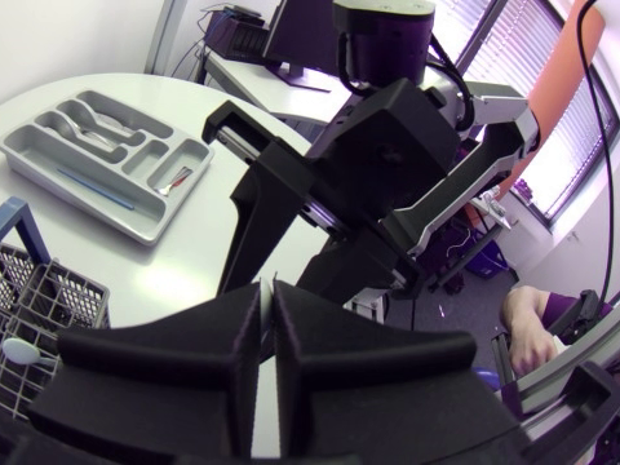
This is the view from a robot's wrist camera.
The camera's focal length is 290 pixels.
**Question:** Which is at a greater distance from the camera, the point at (93, 83) or the point at (499, 229)?
Options: the point at (93, 83) | the point at (499, 229)
**Answer:** the point at (499, 229)

**Question:** How far is the point at (67, 76) from me, looking through this camera?
Options: 0.90 meters | 0.57 meters | 1.41 meters
**Answer:** 0.57 meters

**Question:** Which is nearer to the camera, would you say: the point at (292, 273) or the point at (275, 403)?
Options: the point at (275, 403) | the point at (292, 273)
**Answer:** the point at (275, 403)

